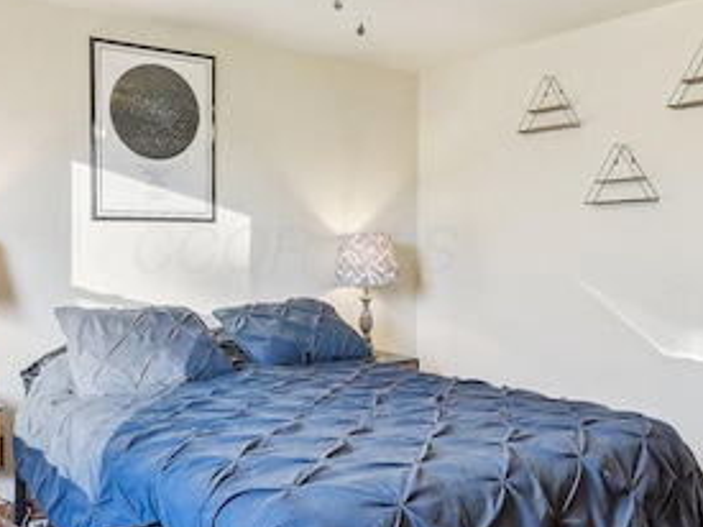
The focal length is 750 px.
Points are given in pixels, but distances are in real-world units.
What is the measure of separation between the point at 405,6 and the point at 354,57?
932 mm

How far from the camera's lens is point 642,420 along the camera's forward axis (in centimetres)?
237

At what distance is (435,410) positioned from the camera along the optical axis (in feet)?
8.03

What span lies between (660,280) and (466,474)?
2.16m

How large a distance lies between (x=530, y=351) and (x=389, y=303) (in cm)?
92

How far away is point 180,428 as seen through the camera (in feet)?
7.34

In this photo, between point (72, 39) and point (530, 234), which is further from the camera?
point (530, 234)

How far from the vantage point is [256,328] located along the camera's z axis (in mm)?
3430

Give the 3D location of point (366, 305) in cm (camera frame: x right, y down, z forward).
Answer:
(7, 24, 427)

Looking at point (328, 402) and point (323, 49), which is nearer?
point (328, 402)

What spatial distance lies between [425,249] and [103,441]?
2.80 metres

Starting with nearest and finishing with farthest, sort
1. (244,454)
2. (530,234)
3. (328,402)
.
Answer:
(244,454), (328,402), (530,234)

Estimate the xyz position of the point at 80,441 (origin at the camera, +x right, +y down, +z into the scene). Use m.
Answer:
(-0.90, 0.58, 2.41)

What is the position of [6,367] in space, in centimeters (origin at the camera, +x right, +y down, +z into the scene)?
(-150, 45, 315)

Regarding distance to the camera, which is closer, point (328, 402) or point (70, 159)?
point (328, 402)

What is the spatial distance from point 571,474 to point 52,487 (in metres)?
1.80

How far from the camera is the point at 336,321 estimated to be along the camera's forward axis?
369 centimetres

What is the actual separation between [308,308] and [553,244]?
53.1 inches

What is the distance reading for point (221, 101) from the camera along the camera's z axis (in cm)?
384

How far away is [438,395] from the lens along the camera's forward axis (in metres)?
2.70

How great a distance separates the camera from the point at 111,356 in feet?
9.42

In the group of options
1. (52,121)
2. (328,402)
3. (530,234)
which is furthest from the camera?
(530,234)

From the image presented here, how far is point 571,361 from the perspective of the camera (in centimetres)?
394
